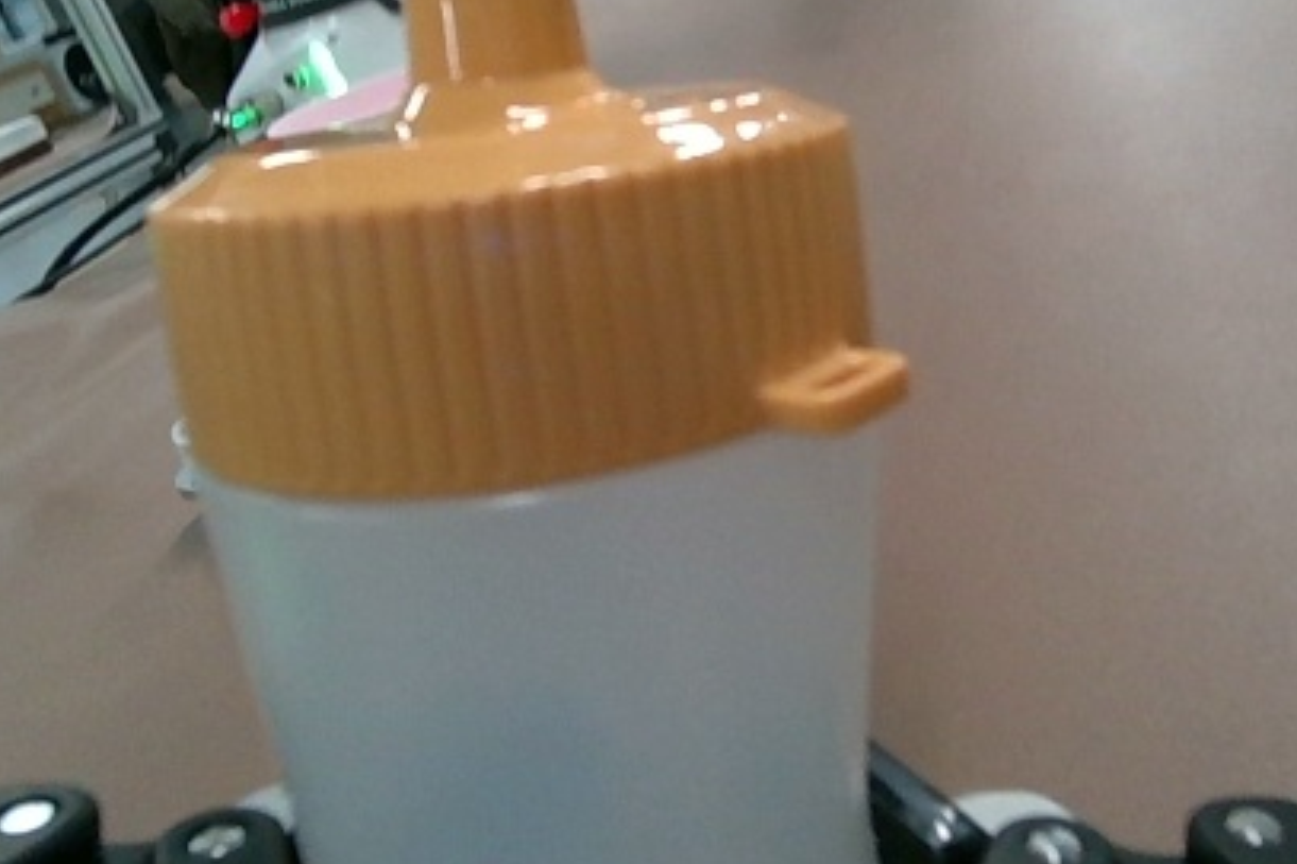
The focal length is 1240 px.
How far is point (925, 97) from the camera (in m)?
0.66
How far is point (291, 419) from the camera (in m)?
0.08
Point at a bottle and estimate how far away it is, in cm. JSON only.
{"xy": [533, 377], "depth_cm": 7.9}
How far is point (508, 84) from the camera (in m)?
0.09
